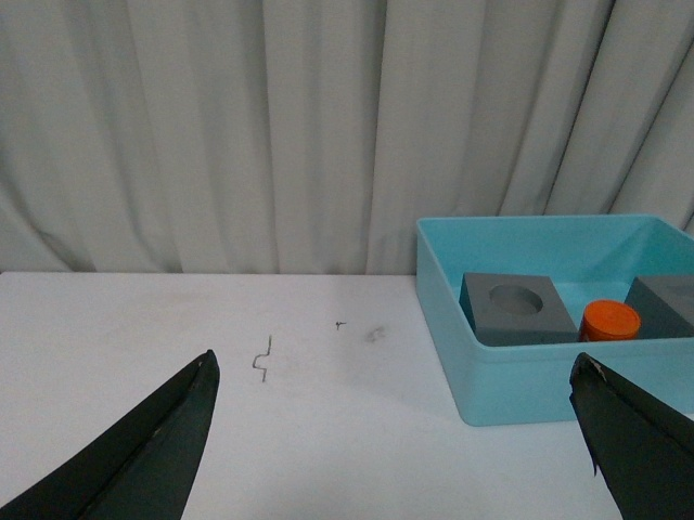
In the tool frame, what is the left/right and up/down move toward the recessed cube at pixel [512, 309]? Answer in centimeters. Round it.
15 right, 17 down
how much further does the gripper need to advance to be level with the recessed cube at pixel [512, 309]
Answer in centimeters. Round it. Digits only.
26
